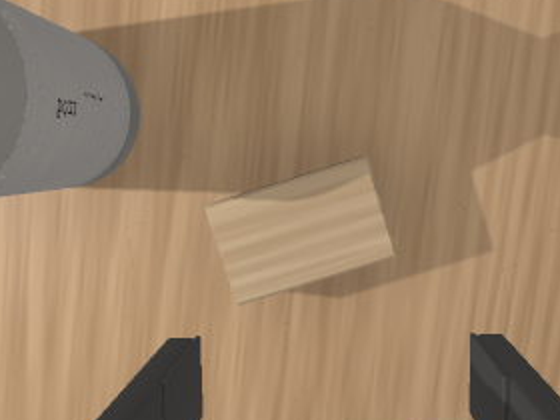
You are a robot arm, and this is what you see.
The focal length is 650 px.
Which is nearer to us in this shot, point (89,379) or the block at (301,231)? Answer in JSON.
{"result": "block at (301,231)"}
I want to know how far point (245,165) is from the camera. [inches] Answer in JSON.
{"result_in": 11.8}
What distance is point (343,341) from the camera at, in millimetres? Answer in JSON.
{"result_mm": 302}
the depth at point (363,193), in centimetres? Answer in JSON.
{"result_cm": 25.6}
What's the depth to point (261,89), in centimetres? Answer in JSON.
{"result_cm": 29.5}
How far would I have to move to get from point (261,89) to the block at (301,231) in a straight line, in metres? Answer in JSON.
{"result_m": 0.074}
